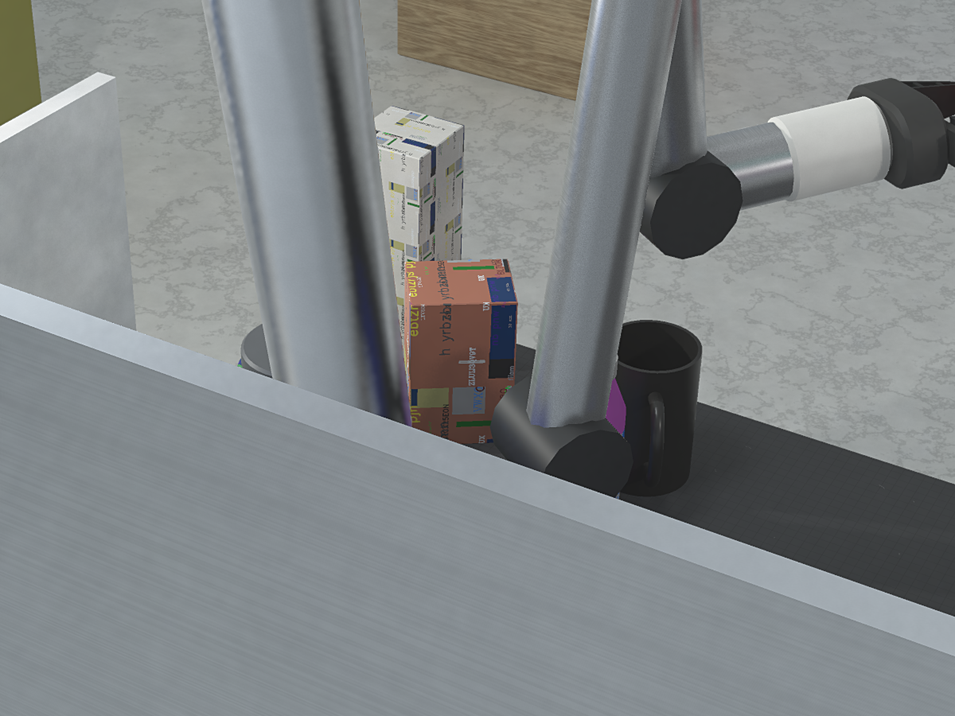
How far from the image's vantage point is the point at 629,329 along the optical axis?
143.4cm

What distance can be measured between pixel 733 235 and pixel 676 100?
6.791 ft

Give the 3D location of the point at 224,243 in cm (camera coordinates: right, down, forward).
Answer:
(-39.7, -18.0, 305.7)

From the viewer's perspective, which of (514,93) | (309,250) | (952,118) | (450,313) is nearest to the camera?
(309,250)

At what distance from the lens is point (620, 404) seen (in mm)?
1349

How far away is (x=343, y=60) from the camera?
931 millimetres

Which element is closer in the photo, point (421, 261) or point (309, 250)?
point (309, 250)

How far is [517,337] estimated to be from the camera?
2845mm

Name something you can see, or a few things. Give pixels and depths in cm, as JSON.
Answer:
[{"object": "box", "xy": [458, 344], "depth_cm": 143.6}]

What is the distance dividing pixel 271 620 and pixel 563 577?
0.158m

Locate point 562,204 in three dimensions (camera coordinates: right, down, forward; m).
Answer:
(0.047, -0.086, 1.086)

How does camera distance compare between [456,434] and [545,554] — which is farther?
[456,434]

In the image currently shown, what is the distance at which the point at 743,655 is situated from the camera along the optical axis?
2.325ft

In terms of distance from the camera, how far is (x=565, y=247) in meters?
1.090

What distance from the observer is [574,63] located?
3.481 m

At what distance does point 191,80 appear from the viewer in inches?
139.90

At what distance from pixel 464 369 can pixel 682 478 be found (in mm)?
180

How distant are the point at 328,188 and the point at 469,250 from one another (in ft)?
6.857
